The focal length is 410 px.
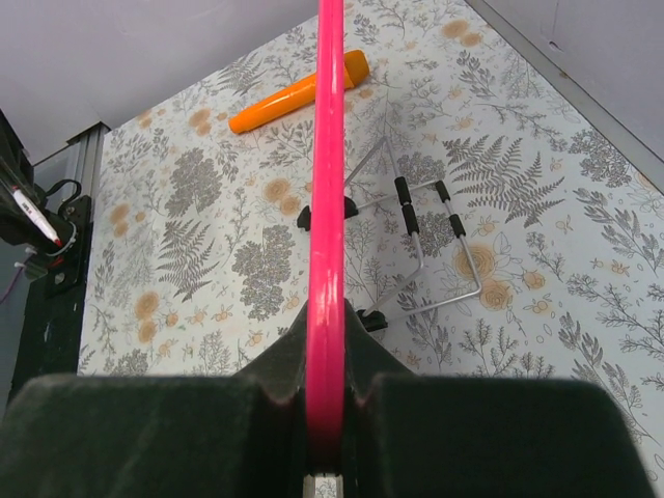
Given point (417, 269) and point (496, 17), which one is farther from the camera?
point (496, 17)

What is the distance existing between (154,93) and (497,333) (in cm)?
80.3

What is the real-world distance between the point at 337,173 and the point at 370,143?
47.0 cm

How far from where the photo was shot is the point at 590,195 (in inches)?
15.85

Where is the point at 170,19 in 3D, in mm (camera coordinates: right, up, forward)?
(-294, 426, 733)

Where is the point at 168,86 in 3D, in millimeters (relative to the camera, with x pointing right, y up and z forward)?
(-335, 342, 829)

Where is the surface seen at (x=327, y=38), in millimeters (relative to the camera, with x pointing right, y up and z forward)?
(-1, 61, 116)

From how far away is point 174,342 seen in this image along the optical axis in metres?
0.505

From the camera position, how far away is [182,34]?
758 mm

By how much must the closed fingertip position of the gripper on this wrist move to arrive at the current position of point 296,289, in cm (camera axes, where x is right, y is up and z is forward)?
(-4.1, -2.3, 32.7)

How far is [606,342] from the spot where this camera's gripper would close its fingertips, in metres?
0.302

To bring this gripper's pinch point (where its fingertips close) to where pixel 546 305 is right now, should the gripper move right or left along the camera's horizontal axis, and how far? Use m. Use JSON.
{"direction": "right", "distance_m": 0.196}

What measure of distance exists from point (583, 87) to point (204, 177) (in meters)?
0.533

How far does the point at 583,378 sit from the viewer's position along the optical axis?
331 millimetres

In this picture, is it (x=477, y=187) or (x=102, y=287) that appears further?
(x=102, y=287)

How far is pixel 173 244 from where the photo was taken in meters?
0.594

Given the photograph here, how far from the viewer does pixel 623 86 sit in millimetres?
422

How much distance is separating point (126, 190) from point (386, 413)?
77.8cm

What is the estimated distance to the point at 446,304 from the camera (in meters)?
0.402

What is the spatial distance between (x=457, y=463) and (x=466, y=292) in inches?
15.41

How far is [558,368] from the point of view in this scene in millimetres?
341

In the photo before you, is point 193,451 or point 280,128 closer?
point 193,451

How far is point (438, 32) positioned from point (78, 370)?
703 mm

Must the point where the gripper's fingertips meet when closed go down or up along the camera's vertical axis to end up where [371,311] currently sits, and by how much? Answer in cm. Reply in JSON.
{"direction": "down", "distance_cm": 4.0}

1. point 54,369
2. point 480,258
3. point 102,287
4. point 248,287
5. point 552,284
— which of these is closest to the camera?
point 552,284

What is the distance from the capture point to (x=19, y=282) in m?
0.697

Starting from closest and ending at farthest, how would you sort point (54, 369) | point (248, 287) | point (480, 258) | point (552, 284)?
point (552, 284) < point (480, 258) < point (248, 287) < point (54, 369)
